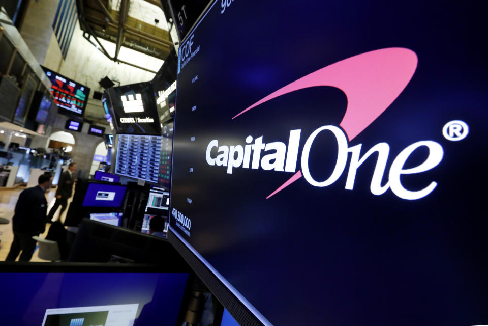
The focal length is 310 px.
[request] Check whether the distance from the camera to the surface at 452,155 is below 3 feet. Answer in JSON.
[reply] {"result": false}
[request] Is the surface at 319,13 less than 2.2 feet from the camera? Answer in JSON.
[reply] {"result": false}
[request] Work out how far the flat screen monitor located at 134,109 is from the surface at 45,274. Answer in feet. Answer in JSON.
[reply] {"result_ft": 10.3}
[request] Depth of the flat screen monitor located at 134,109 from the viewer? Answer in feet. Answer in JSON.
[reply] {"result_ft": 15.7}
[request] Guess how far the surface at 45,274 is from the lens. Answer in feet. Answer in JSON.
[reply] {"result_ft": 6.9}
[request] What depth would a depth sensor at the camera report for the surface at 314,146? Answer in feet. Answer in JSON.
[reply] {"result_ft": 4.8}
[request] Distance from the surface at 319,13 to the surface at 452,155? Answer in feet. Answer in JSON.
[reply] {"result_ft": 3.0}
